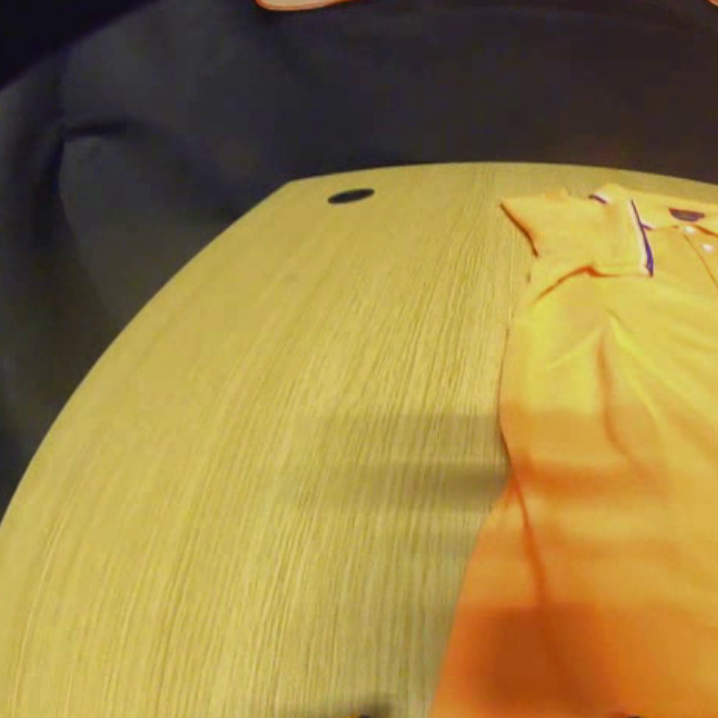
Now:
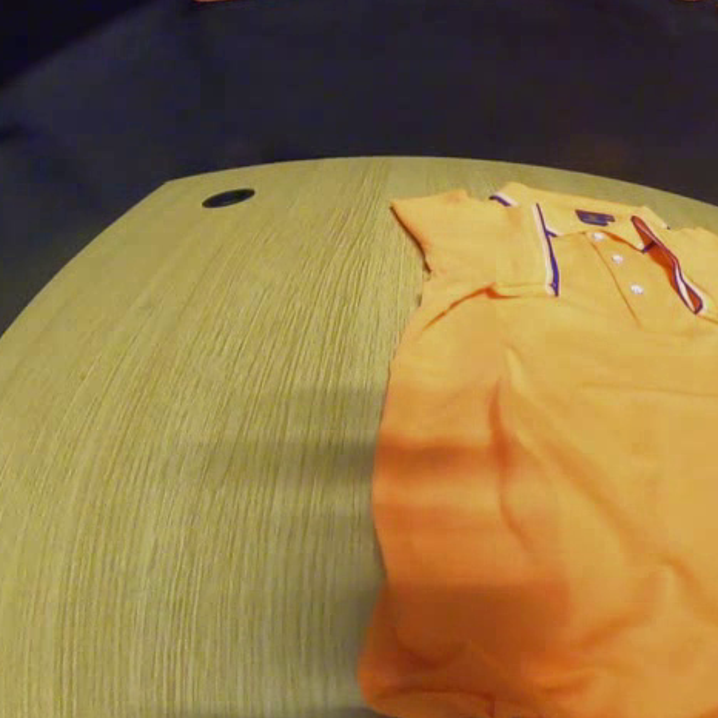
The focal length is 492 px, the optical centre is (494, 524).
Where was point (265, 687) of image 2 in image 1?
[372, 579]
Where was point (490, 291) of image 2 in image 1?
[591, 270]
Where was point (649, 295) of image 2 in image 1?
out of view
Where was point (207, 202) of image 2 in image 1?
[331, 199]
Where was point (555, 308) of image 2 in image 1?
[651, 285]
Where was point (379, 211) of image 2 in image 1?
[490, 207]
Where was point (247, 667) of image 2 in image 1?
[357, 562]
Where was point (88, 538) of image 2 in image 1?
[221, 459]
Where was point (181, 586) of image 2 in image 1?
[306, 494]
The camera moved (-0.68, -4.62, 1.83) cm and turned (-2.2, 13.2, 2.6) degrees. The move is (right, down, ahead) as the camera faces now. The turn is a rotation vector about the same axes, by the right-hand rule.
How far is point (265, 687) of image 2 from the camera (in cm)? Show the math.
Match in image 1: (372, 579)
Lens distortion: too large to triangulate
Depth by eye: about 15.6 cm
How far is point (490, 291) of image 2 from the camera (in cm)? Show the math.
Match in image 1: (591, 270)
Lens distortion: too large to triangulate
Depth by eye: about 27.9 cm
